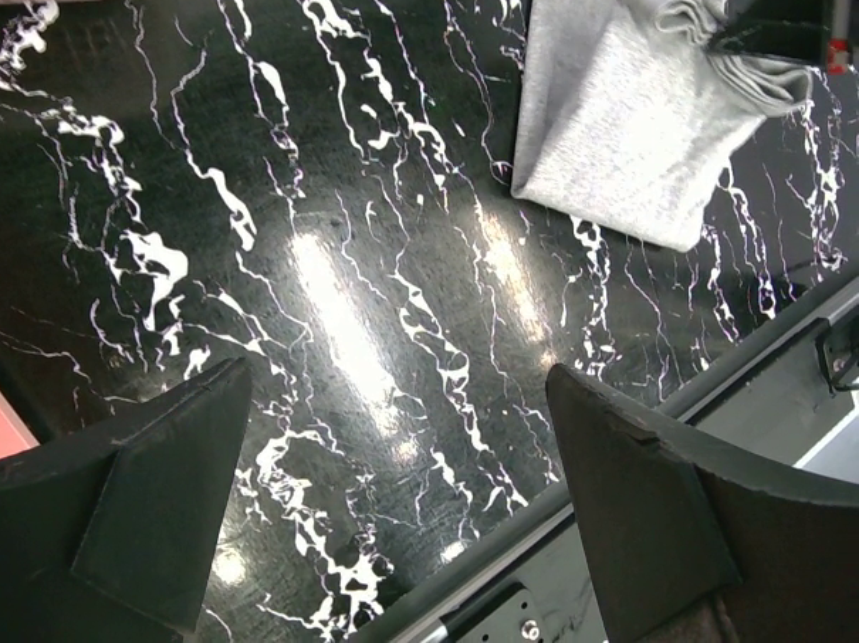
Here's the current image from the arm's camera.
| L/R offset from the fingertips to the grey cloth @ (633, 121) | Right: 0.176 m. |
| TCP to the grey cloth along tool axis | 0.306 m. |
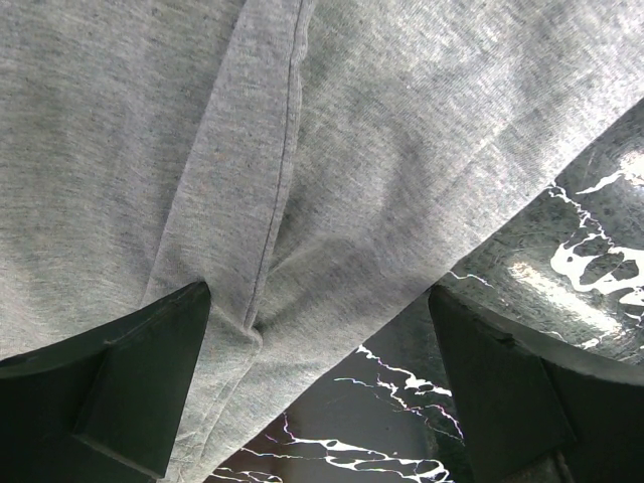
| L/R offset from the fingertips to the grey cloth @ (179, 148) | Left: 0.043 m. |
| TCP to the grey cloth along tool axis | 0.020 m. |
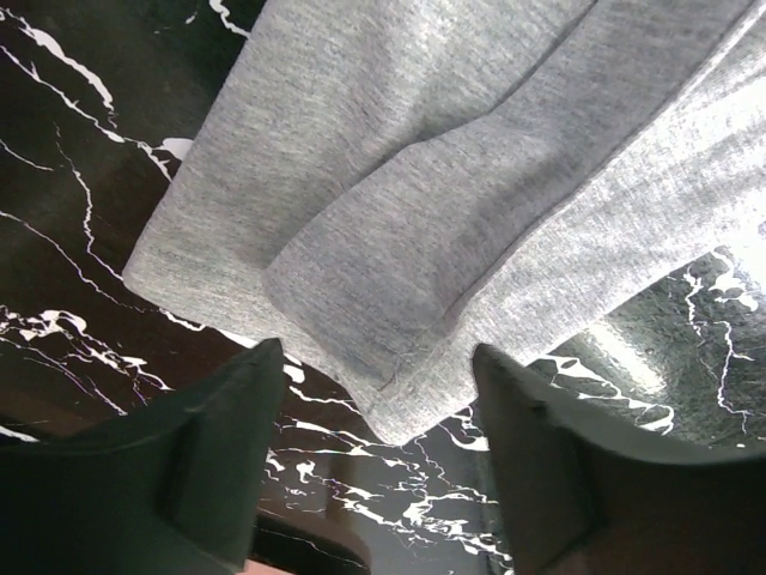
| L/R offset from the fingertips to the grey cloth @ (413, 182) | Right: 0.010 m. |
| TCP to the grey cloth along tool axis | 0.027 m. |
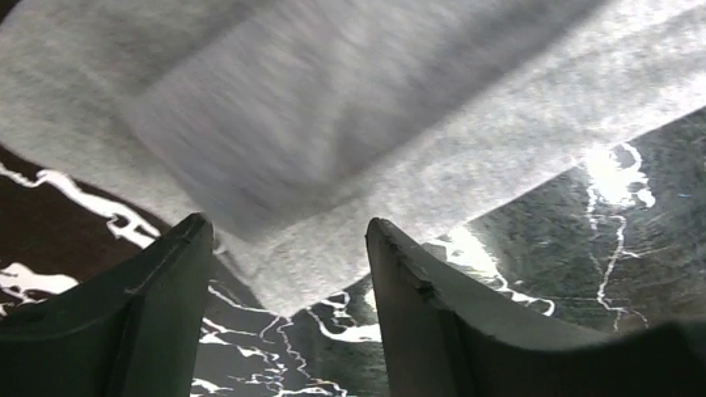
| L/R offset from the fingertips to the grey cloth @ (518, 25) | Right: 0.051 m. |
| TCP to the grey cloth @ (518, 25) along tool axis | 0.015 m. |
